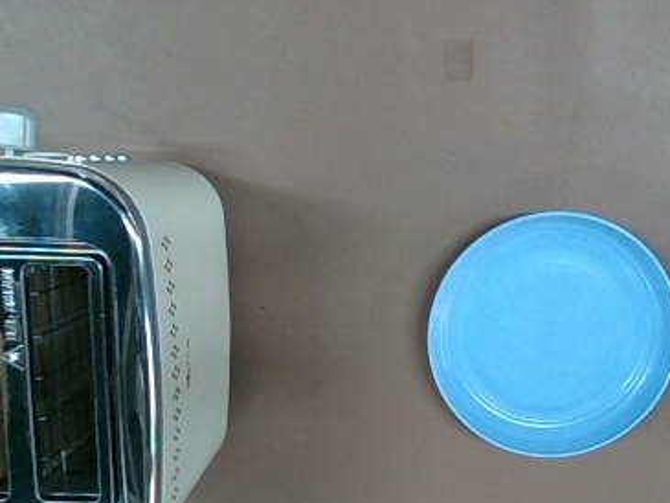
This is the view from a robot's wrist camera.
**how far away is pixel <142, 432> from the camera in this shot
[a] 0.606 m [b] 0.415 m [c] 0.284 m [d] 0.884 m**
b

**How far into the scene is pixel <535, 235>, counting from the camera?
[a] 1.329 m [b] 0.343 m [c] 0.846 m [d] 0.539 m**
d

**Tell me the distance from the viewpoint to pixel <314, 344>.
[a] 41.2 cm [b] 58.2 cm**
b

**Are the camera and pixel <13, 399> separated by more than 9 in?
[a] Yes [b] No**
a

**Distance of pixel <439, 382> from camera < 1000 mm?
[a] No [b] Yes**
b

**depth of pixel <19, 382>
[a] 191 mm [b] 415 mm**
b

